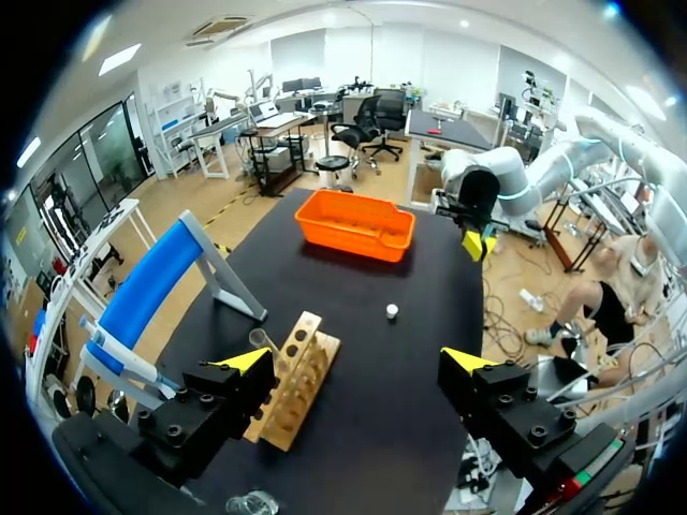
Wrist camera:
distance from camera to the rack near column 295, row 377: 0.325 m
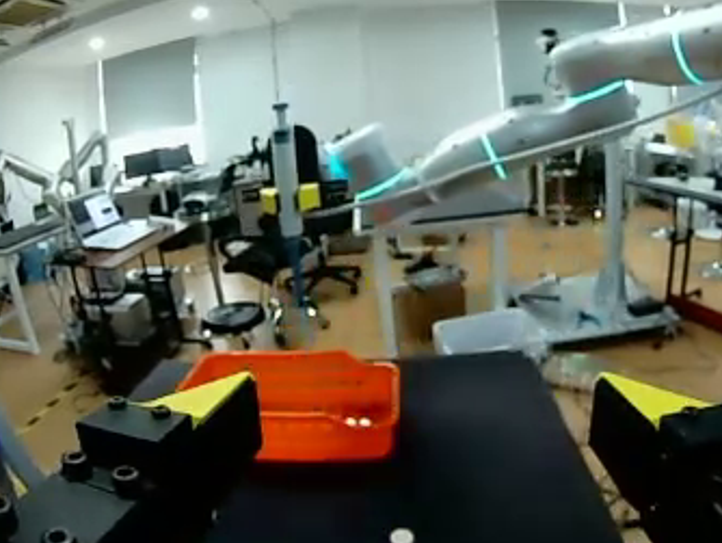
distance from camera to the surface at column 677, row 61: 0.405 m
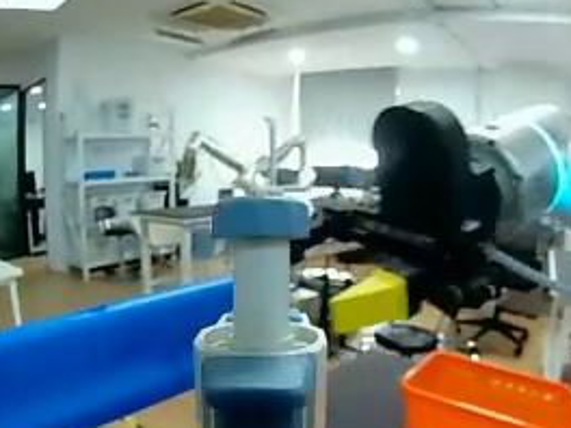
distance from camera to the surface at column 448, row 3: 3.481 m
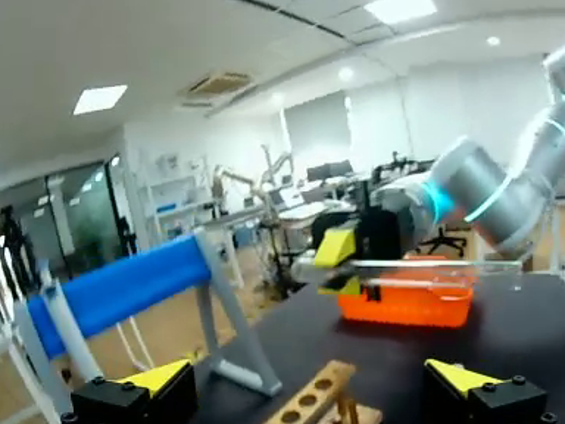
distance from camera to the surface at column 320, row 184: 5.931 m
